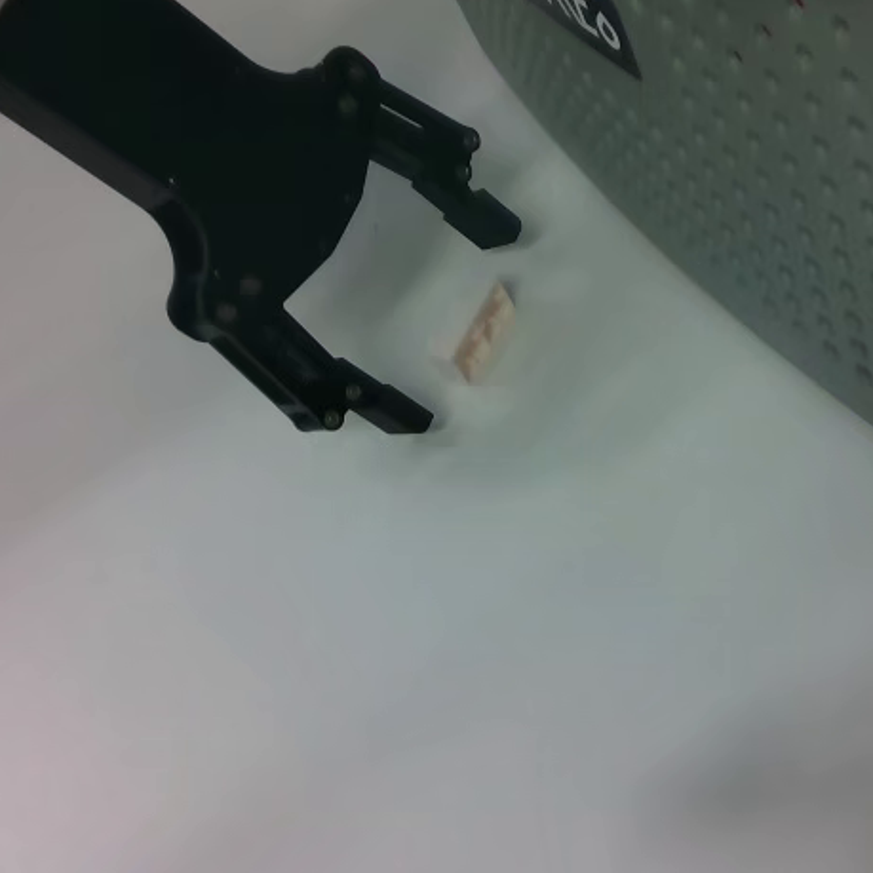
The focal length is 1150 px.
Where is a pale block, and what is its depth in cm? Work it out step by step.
Position in the image: (482, 331)
Opposite edges: (462, 375), (509, 292)
Size in the image = sqrt((509 - 462)^2 + (375 - 292)^2) = 95 px
Real size ≈ 3.1 cm
Distance from the camera = focal length * real size / size in the image = 1150 * 3.1 / 95 = 37.5 cm
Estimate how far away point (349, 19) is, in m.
0.478
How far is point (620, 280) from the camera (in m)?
0.352
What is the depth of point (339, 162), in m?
0.286
